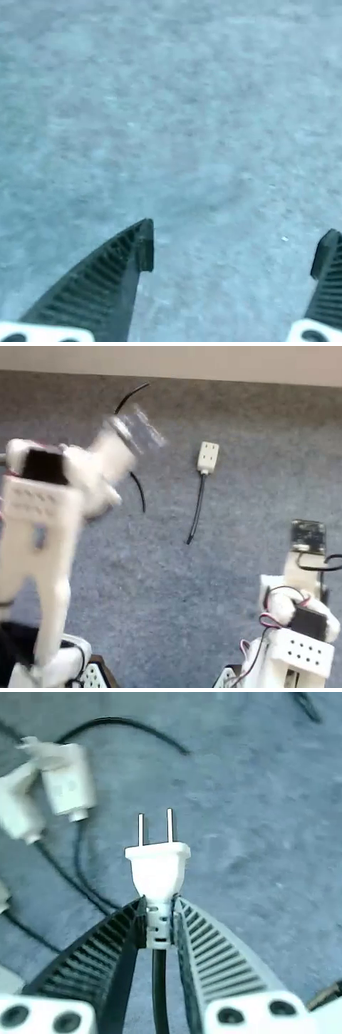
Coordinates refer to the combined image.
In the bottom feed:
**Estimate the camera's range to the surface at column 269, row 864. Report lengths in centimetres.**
24.7 centimetres

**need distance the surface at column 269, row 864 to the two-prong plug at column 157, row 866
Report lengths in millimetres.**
136 millimetres

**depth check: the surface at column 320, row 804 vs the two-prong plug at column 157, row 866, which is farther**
the surface at column 320, row 804

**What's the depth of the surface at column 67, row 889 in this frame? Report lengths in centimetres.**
28.7 centimetres

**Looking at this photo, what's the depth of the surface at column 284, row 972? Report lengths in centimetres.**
26.4 centimetres

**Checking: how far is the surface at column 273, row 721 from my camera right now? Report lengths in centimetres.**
22.7 centimetres

